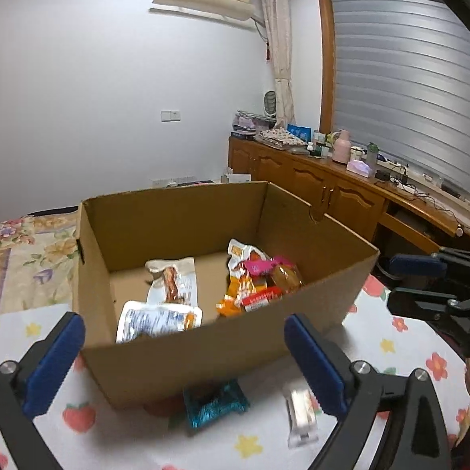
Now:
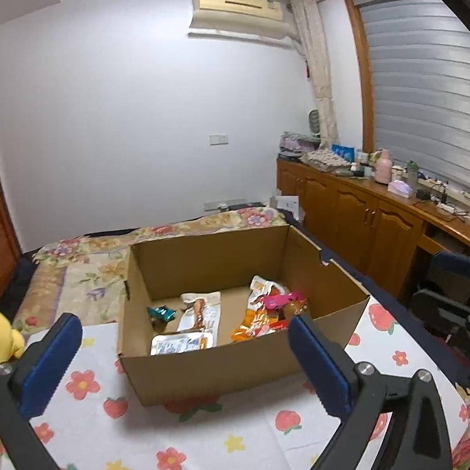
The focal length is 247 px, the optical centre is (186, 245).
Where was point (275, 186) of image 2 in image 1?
[226, 164]
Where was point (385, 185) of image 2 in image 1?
[343, 165]
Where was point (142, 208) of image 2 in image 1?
[88, 187]
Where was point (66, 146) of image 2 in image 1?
[12, 122]
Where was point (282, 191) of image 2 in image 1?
[233, 170]
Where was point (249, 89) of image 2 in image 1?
[205, 67]
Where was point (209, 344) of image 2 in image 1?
[197, 321]
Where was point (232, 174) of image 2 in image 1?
[182, 151]
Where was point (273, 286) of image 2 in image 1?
[252, 251]
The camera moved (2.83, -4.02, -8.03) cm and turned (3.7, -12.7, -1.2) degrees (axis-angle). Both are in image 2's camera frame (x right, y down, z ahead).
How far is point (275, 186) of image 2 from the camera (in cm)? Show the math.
In image 1: (226, 164)
Lens distortion: too large to triangulate
Estimated depth ≈ 227.9 cm
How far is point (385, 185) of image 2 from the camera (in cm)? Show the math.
In image 1: (343, 165)
Lens distortion: too large to triangulate
Estimated depth ≈ 121.4 cm
